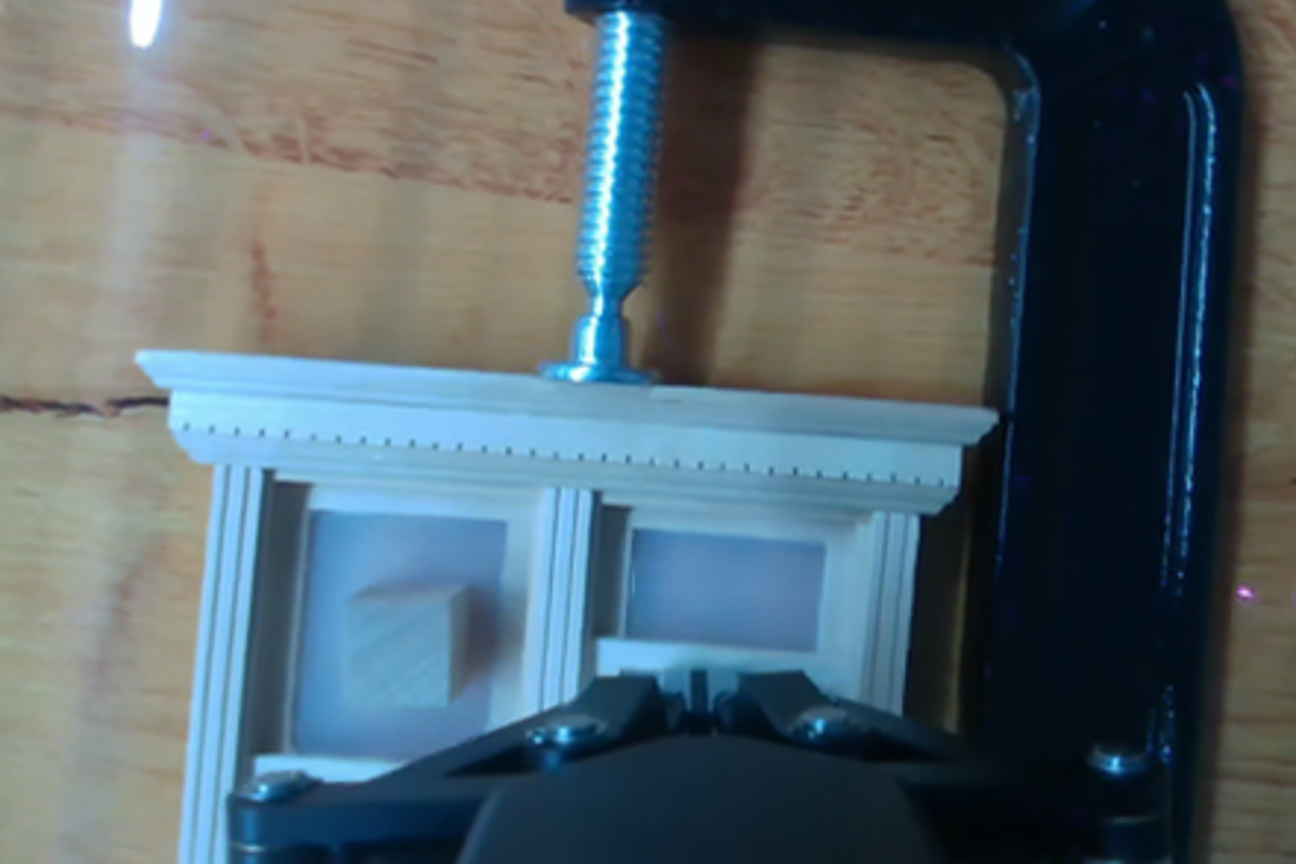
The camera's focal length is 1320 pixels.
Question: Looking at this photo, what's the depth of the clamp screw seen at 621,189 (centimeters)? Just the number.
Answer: 25.0

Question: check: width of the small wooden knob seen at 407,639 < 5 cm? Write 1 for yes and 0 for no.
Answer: 1

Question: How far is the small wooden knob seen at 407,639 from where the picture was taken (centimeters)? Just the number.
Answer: 25.0

